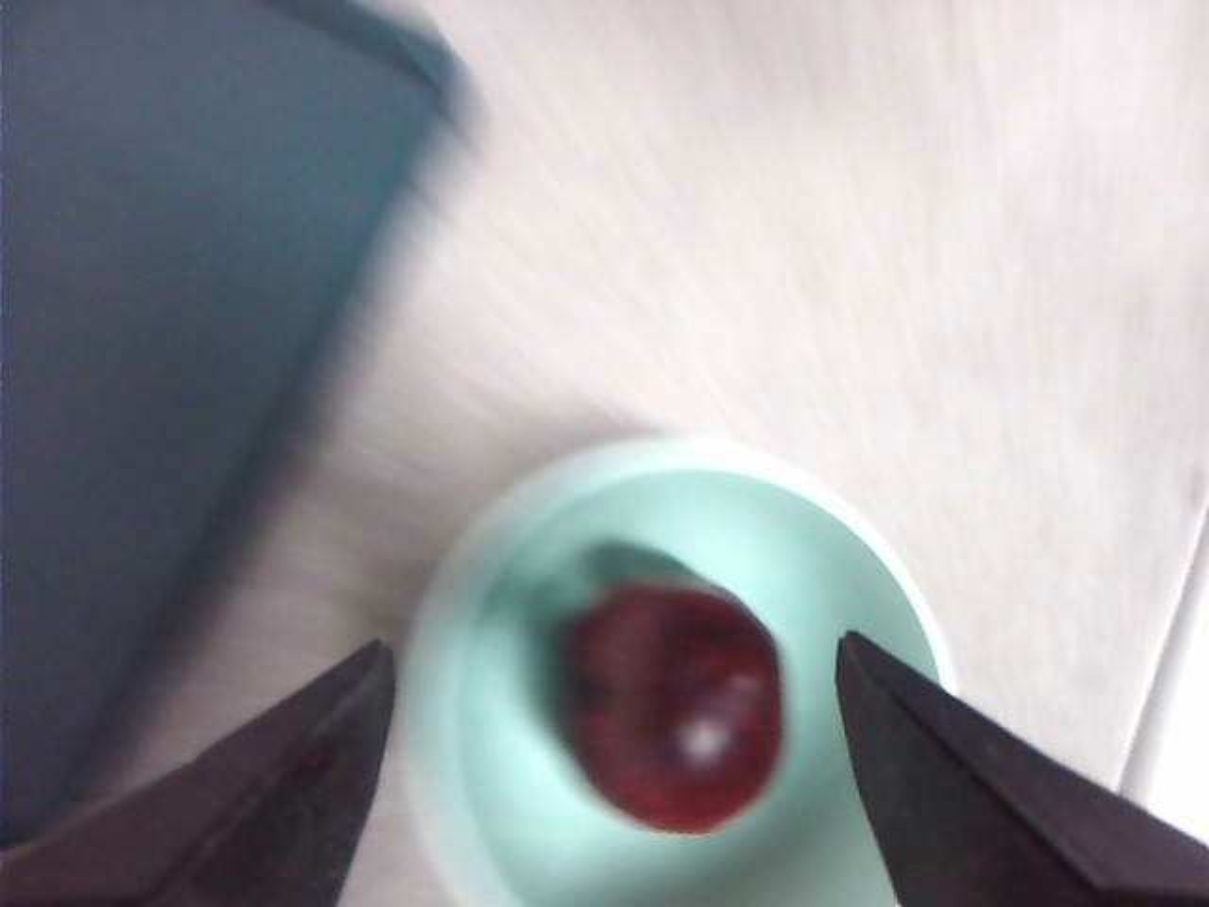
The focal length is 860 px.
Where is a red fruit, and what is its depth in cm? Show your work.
Pixel: (673, 700)
Edges: (672, 586), (672, 830)
Span in pixels = 830 - 586 = 244 px
True span ~ 5.5 cm
Depth = focal length * true span / span in pixels = 860 * 5.5 / 244 = 19.4 cm
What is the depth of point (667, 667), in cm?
19.5
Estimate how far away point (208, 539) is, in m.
0.25
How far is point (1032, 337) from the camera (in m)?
0.28
